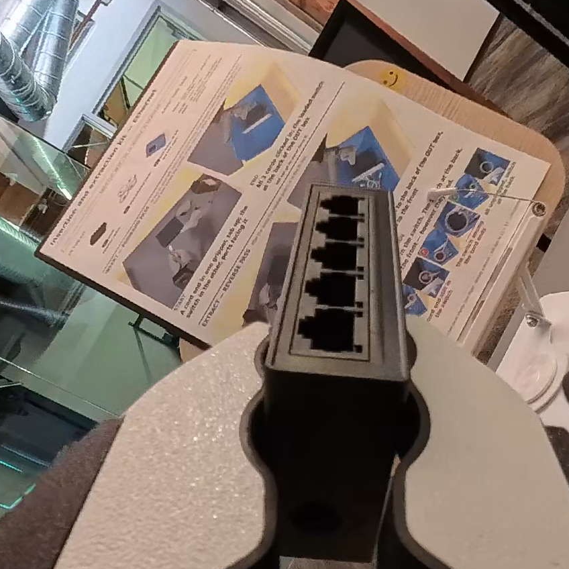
> distance from point (207,128) to point (305,149)? Use inches.
4.3
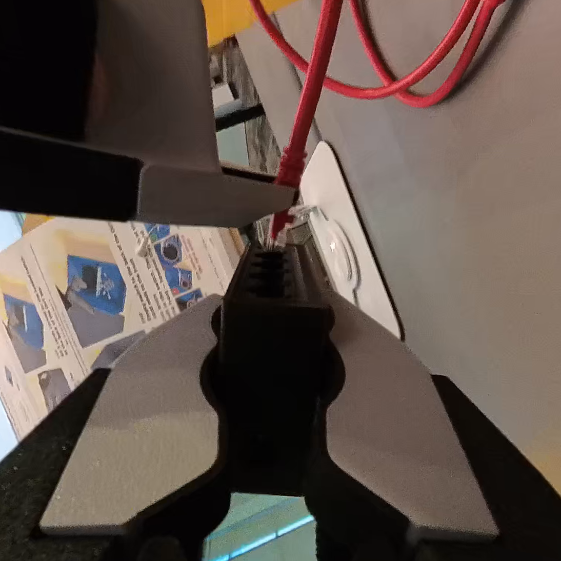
> distance from point (98,53) to point (160,482)? Use inches.
3.7
